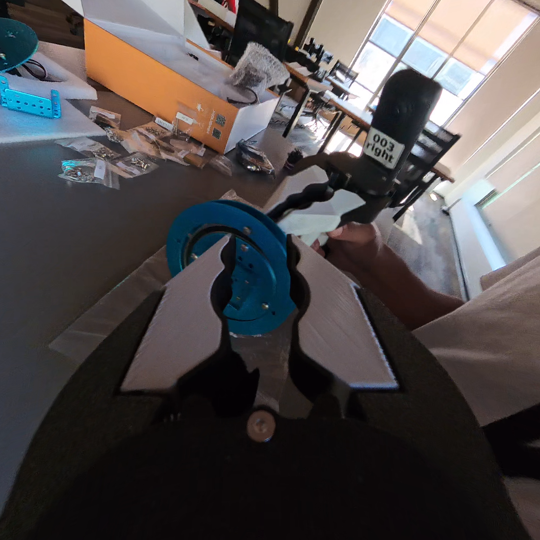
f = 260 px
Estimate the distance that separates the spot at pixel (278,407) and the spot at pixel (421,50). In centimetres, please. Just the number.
642.7
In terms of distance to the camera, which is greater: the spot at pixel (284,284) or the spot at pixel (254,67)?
spot at pixel (254,67)
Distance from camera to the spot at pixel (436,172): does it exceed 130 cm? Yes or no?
Yes
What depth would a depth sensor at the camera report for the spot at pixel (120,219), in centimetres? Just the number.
27.4
